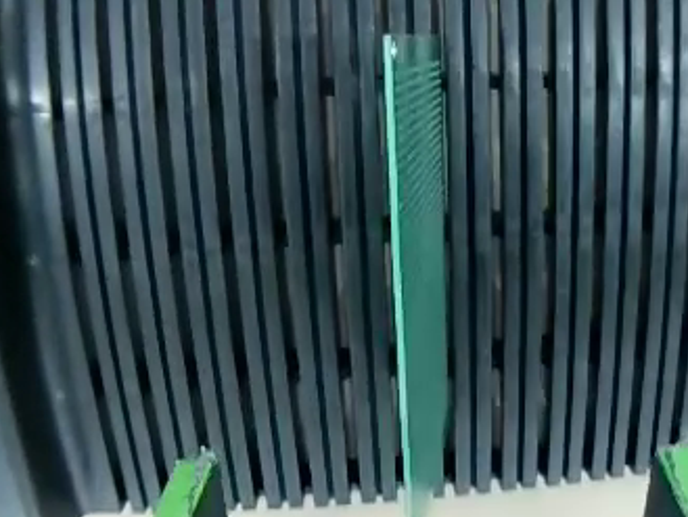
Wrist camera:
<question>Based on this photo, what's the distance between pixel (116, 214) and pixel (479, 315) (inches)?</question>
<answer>4.3 in</answer>
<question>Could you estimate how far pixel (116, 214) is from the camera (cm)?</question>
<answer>21.0 cm</answer>
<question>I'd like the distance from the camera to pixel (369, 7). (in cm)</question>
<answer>19.8 cm</answer>
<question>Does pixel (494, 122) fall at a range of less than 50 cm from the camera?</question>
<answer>yes</answer>
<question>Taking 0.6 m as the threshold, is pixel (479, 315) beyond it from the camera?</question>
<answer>no</answer>
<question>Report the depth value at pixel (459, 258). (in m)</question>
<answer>0.216 m</answer>
